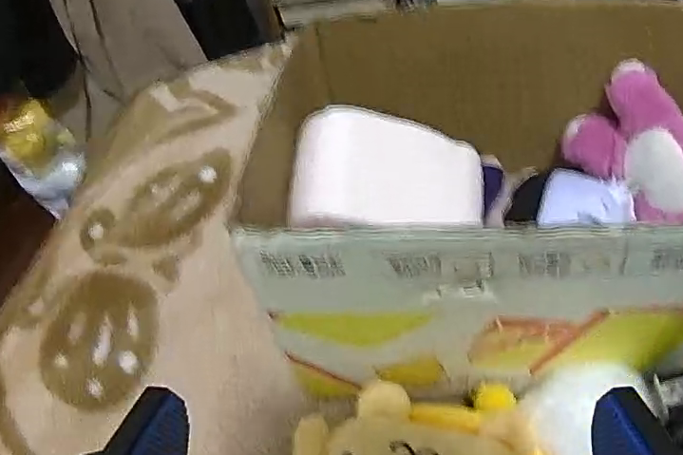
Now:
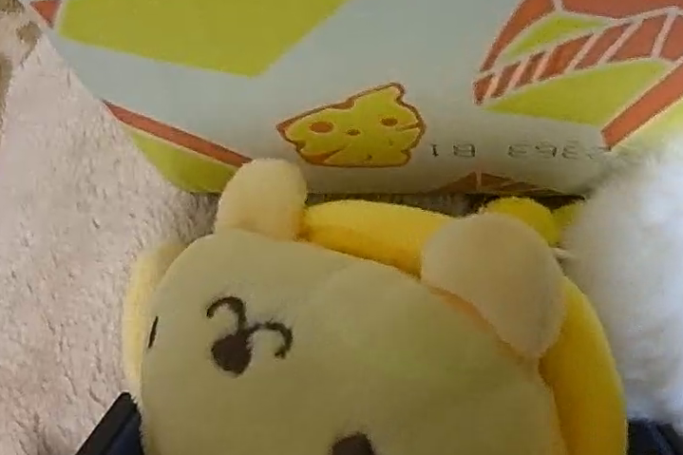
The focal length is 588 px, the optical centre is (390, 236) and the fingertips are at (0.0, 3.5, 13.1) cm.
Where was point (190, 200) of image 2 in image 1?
[311, 399]
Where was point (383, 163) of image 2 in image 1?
[424, 384]
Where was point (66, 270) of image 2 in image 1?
[227, 435]
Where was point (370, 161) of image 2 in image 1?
[418, 383]
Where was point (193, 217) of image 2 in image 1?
[317, 407]
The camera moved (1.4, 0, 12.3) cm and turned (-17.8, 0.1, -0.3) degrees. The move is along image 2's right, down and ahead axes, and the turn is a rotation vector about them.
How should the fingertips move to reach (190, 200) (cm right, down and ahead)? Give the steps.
In image 1: (311, 399)
Lens distortion: small
With the camera's turn undone = (311, 399) rotated by (17.8, -0.1, 0.3) degrees = (312, 212)
Disparity in x = 312 - 190 = 122 px
Pixels from centre = 312 - 390 = -78 px
Depth = (focal length · move right - pixels from centre · move ahead) / disparity = (588 · 1.4 - (-78) · 12.3) / 122 = (823.2 - (-959.4)) / 122 = 1782.6 / 122 = 14.6 cm
Right of the camera ≈ -5.2 cm
Down from the camera ≈ -0.9 cm
From the fingertips = (right, down, depth) - fingertips = (-5.2, -0.9, 14.6) - (0.0, 3.5, 13.1) = (-5.2, -4.4, 1.5) cm
Would the fingertips close on that exact spot? no
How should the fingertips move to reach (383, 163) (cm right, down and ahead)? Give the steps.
In image 1: (424, 384)
Lens distortion: small
With the camera's turn undone = (424, 384) rotated by (17.8, -0.1, 0.3) degrees = (422, 198)
Disparity in x = 422 - 383 = 39 px
Pixels from centre = 422 - 390 = 32 px
Depth = (focal length · move right - pixels from centre · move ahead) / disparity = (588 · 1.4 - 32 · 12.3) / 39 = (823.2 - 393.6) / 39 = 429.6 / 39 = 11.0 cm
Right of the camera = (x - centre x) · depth / focal length = (383 - 390) · 11.0 / 588 = -0.1 cm
Down from the camera = (y - centre y) · depth / focal length = (163 - 236) · 11.0 / 588 = -1.4 cm
From the fingertips = (right, down, depth) - fingertips = (-0.1, -1.4, 11.0) - (0.0, 3.5, 13.1) = (-0.1, -4.9, -2.1) cm
Would the fingertips close on that exact spot? no
